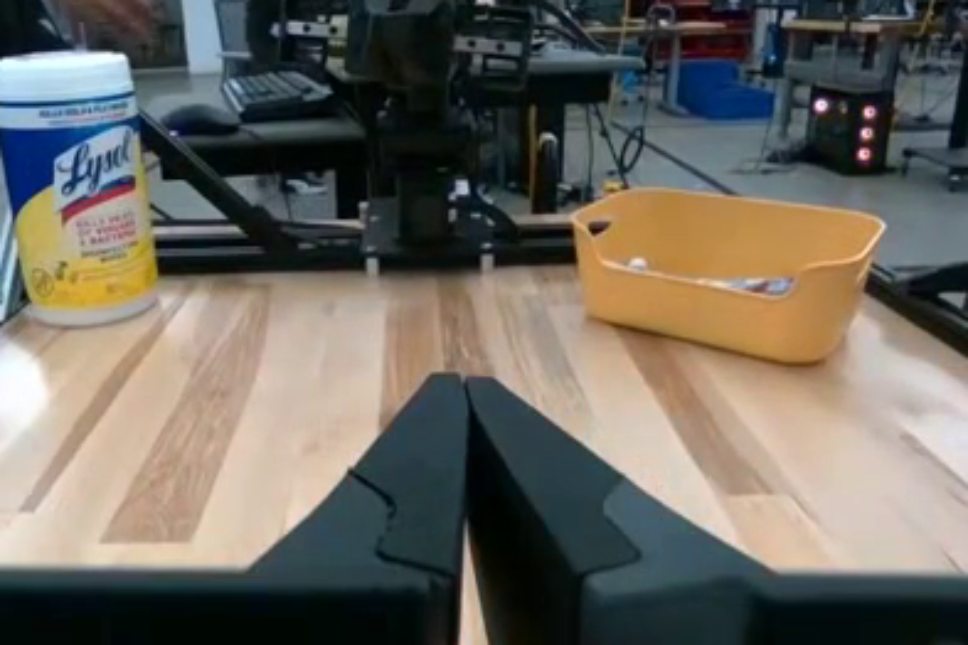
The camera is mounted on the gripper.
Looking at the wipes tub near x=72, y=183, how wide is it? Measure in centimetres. 11 centimetres wide.
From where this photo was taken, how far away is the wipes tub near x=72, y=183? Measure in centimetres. About 61 centimetres from the camera.
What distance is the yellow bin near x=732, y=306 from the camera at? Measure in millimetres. Looks like 548 millimetres.
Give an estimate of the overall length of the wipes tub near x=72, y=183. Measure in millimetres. I'd guess 217 millimetres.
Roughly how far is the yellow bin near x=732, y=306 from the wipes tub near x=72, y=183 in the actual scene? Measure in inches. Around 19 inches.
